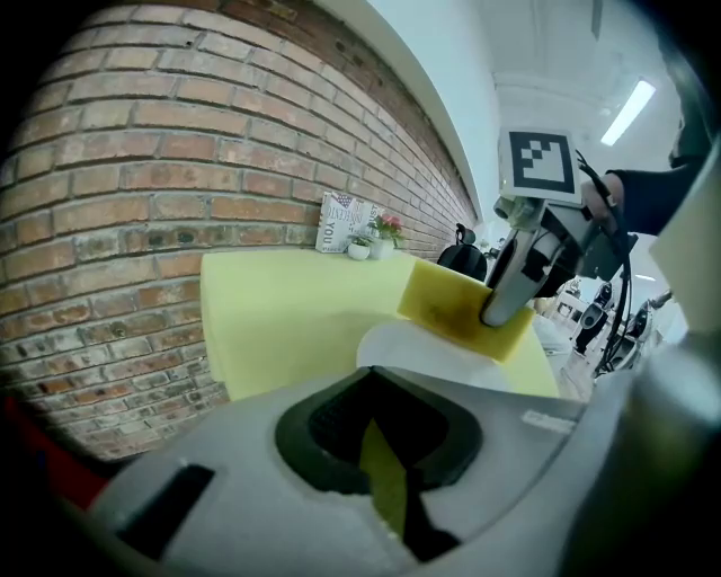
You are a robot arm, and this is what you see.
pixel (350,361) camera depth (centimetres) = 14.0
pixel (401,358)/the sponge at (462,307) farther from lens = sponge at (462,307)
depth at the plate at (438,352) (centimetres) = 15.7
